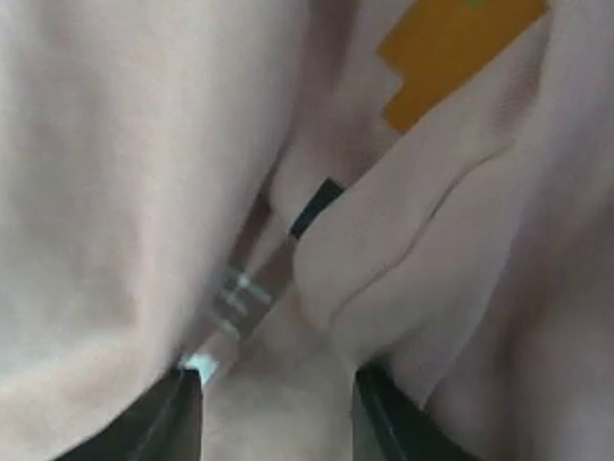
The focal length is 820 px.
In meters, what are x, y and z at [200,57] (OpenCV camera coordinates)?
(-0.016, -0.025, 0.121)

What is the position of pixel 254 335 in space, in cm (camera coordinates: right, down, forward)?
(-1.0, 2.0, 15.2)

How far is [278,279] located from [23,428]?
6.8 centimetres

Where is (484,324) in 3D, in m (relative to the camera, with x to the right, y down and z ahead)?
(0.028, 0.015, 0.128)

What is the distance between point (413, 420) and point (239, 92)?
0.05 metres

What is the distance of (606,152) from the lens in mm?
112

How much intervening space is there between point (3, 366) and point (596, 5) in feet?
0.40

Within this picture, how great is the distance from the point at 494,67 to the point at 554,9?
1.2 centimetres

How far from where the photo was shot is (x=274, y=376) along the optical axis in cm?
15.5

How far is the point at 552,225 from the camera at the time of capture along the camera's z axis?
118 millimetres

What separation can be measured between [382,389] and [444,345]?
12 millimetres

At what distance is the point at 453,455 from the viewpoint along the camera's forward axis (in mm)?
100

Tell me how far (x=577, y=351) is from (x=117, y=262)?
7.8 centimetres

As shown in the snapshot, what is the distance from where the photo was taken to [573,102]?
10.8 cm

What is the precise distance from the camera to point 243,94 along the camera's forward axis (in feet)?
0.40

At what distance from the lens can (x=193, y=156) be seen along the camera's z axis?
0.13 meters

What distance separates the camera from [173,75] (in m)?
0.13

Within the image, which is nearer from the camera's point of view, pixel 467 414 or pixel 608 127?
pixel 608 127

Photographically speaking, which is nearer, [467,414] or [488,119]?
[488,119]

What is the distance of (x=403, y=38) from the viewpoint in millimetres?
123
